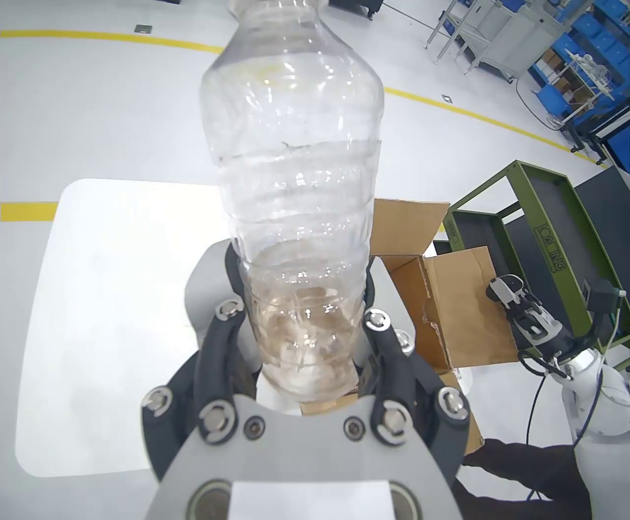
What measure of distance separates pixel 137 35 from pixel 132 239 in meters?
2.047

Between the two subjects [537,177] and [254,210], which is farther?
[537,177]

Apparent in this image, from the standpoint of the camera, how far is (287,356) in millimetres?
111

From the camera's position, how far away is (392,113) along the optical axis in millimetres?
2069

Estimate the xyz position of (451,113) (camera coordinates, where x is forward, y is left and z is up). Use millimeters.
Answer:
(2412, -1549, 1602)

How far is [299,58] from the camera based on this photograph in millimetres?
74

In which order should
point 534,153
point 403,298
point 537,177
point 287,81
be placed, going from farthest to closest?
point 534,153 > point 537,177 > point 403,298 > point 287,81

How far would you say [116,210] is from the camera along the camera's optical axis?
513 millimetres

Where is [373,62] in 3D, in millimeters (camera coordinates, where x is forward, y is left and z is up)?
(2310, -686, 2057)

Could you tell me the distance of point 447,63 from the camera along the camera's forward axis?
9.563 feet

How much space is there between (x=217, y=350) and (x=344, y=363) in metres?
0.064

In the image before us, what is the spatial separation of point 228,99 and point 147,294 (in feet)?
1.688

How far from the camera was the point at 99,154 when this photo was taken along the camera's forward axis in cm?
115.2

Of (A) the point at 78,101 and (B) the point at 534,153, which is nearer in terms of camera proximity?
(A) the point at 78,101

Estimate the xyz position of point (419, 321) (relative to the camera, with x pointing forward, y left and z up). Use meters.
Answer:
(0.506, -0.244, -0.128)

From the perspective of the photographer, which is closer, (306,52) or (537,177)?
(306,52)

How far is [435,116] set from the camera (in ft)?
7.485

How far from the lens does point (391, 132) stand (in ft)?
6.412

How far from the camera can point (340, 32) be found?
234.5 cm

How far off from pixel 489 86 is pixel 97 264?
4723 mm

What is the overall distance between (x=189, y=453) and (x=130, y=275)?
0.544m

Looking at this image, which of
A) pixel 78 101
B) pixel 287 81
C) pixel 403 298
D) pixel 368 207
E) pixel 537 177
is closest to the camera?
pixel 287 81

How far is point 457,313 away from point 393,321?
0.453 meters
